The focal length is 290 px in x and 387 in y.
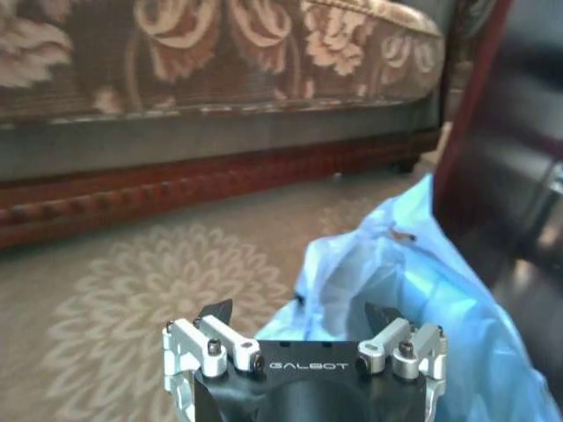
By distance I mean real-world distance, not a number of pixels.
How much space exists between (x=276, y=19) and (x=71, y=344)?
571 mm

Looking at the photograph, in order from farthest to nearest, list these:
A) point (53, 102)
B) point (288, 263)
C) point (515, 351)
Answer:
point (288, 263), point (53, 102), point (515, 351)

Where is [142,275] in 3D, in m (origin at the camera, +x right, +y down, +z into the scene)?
(-0.307, 0.100, 0.612)

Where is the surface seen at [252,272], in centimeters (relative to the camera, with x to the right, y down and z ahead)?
(-7.9, 10.5, 68.5)

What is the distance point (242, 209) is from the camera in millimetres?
855

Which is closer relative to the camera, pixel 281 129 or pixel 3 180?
pixel 3 180

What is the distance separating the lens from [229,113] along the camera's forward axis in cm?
56.3

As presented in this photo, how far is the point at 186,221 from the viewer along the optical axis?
2.496ft

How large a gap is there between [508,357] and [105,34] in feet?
1.857

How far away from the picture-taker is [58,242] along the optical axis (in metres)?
0.627

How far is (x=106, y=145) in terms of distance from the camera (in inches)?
20.69

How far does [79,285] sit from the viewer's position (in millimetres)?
563

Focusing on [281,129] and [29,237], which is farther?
[281,129]

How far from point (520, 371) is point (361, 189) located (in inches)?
34.28

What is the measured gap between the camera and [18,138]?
1.473 feet

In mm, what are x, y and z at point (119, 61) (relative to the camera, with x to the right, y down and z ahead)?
(-248, -170, 423)

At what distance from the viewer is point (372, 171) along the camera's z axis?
123.9 centimetres

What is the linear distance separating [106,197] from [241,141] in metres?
0.301

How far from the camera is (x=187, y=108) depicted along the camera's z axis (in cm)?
50.8

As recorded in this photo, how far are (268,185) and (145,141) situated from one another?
0.327 meters

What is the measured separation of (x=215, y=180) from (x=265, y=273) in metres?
0.204

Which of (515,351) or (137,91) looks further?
(137,91)

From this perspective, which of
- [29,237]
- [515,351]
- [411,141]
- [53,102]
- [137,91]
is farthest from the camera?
[411,141]
